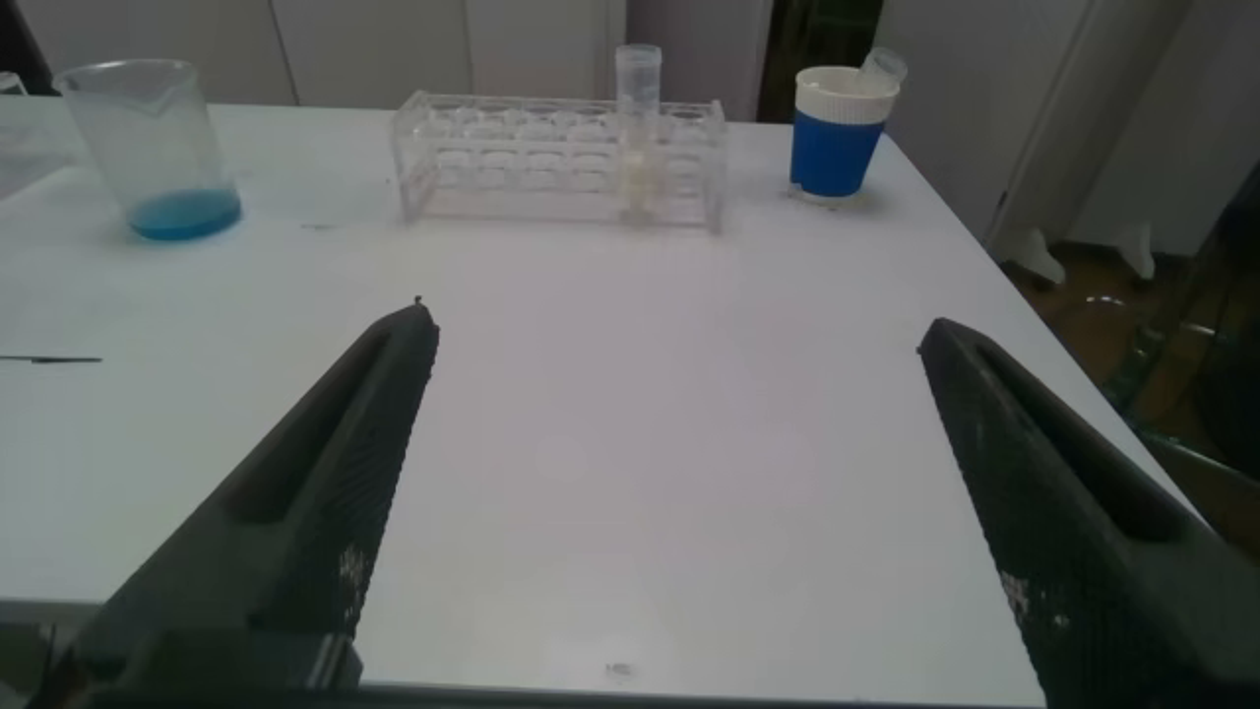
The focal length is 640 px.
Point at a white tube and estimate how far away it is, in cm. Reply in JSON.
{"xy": [638, 142], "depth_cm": 46.3}
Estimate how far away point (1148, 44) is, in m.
1.473
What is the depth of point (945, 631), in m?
0.250
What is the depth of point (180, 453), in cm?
30.4
